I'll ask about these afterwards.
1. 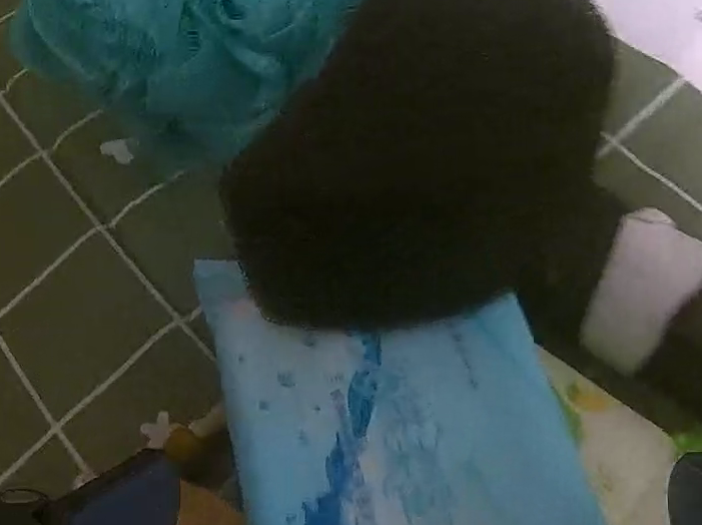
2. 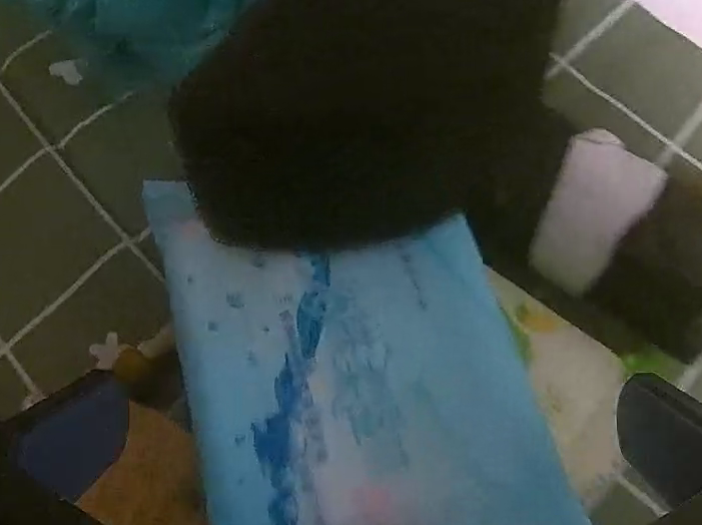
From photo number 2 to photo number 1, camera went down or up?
Up

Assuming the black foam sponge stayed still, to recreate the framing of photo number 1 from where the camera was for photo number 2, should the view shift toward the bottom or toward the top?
Toward the top

